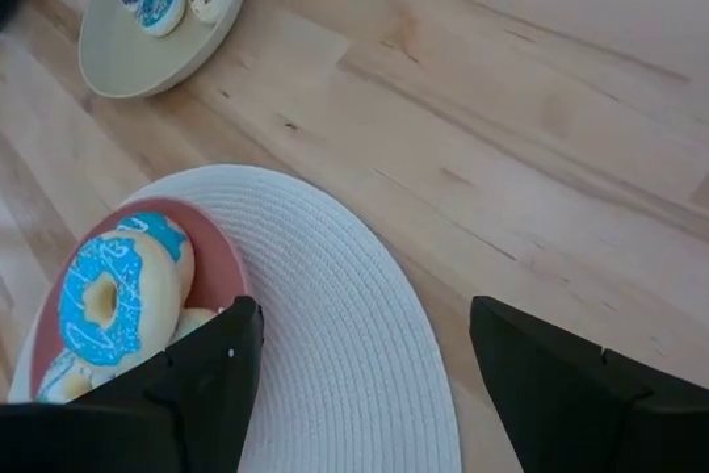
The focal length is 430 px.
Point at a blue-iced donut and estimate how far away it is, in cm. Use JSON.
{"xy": [120, 294], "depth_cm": 23.5}
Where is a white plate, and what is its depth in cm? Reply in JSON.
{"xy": [134, 63], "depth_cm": 39.2}
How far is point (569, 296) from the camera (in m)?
0.202
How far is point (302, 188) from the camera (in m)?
0.281
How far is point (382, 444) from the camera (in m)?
0.220
